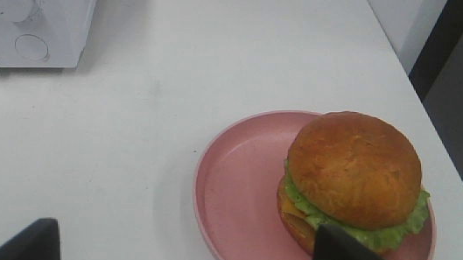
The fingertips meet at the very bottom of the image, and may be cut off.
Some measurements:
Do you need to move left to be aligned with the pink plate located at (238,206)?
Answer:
No
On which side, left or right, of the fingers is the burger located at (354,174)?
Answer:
Right
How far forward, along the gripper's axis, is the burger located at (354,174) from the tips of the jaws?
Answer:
About 7.4 inches
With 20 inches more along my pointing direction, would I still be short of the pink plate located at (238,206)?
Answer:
No
